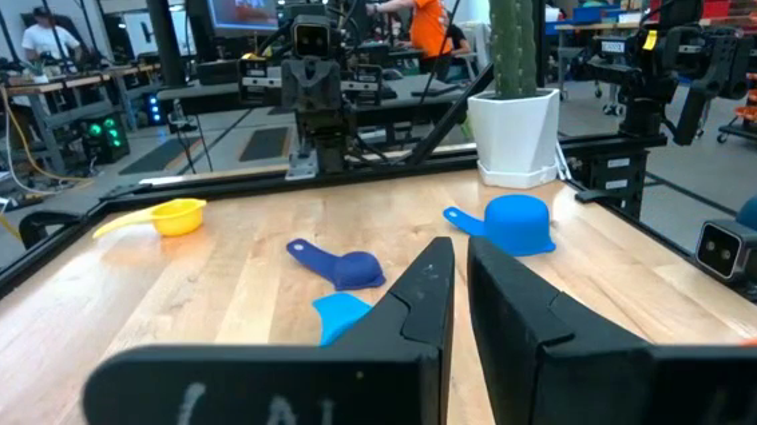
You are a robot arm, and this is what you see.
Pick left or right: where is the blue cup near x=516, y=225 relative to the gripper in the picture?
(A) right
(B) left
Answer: A
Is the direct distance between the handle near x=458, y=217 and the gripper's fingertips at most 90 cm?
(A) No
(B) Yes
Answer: B
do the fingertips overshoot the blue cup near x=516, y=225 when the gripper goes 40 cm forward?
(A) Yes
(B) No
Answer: A
